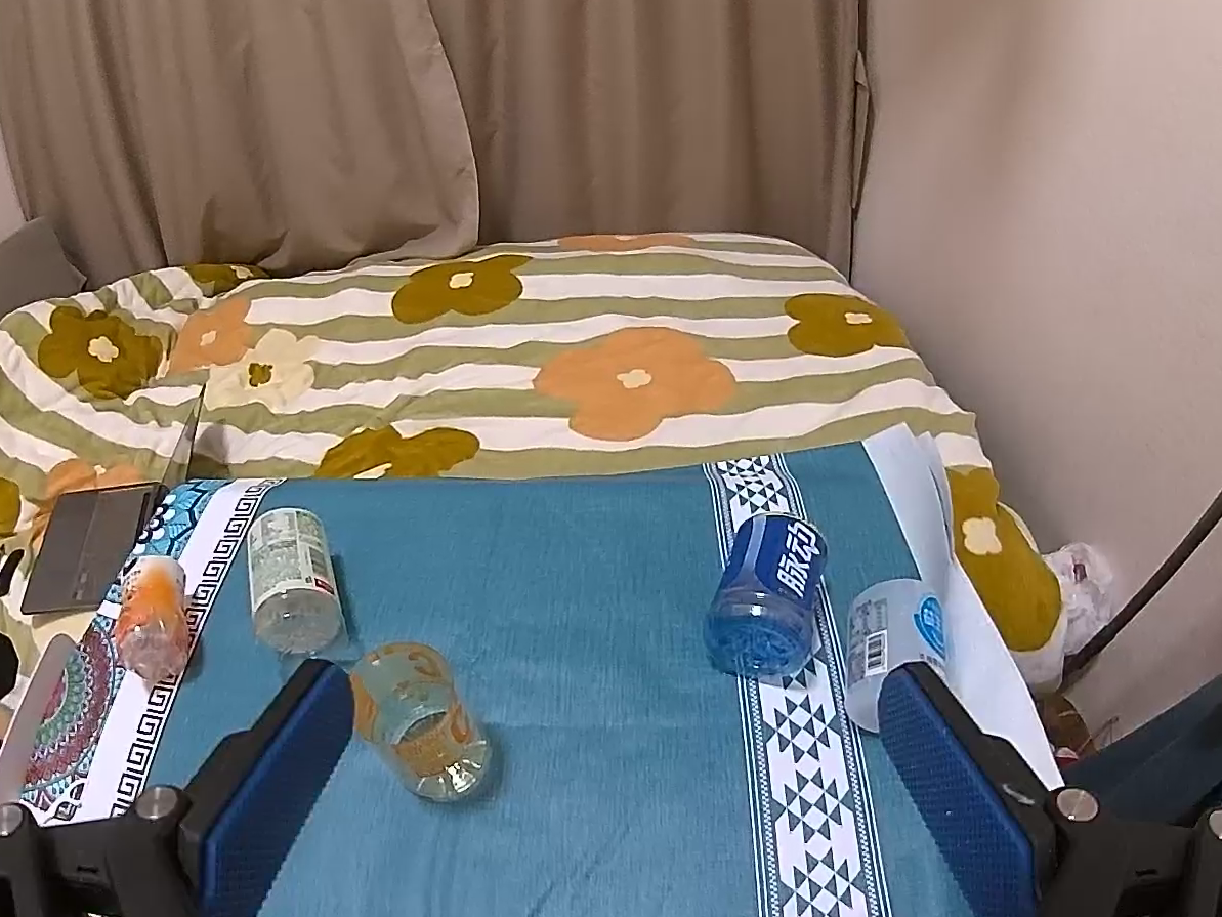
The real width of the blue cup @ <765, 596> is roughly 5.9 cm.
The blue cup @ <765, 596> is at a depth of 34.3 cm.
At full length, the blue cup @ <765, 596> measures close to 10.4 cm.
